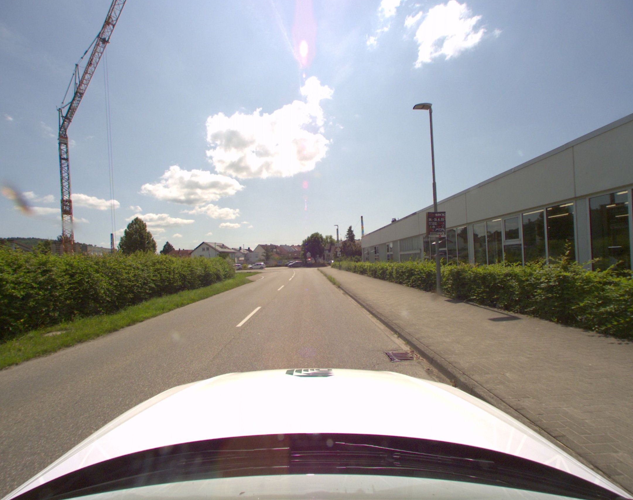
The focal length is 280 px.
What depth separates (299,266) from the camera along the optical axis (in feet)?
240

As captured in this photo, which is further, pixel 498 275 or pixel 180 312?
pixel 180 312

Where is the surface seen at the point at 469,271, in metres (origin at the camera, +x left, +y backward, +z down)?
(-4.49, -8.56, 0.63)

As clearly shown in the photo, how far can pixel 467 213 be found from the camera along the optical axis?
43.8 ft

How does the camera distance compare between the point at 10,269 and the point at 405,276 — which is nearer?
the point at 10,269

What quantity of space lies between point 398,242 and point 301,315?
17462 millimetres

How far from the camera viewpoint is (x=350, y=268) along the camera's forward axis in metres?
32.8

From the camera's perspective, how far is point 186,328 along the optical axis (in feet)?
23.1

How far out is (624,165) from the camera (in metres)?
6.92

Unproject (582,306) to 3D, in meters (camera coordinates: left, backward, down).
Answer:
(-4.59, -5.08, 0.97)

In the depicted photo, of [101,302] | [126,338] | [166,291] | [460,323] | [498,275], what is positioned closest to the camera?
[460,323]

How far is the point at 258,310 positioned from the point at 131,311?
526 centimetres

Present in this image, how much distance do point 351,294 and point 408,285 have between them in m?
2.96

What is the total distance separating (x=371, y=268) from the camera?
21.4 metres

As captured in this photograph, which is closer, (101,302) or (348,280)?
(101,302)

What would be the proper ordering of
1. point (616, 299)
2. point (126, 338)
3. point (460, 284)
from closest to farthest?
point (616, 299), point (126, 338), point (460, 284)

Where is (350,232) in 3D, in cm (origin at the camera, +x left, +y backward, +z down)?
(-729, -6186, -356)

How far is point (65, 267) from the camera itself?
833 cm

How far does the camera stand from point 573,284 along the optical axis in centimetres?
523

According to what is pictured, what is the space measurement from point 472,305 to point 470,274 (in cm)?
116

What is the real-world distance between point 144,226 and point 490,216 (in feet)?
192

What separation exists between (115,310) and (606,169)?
52.9ft

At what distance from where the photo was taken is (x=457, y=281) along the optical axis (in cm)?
909
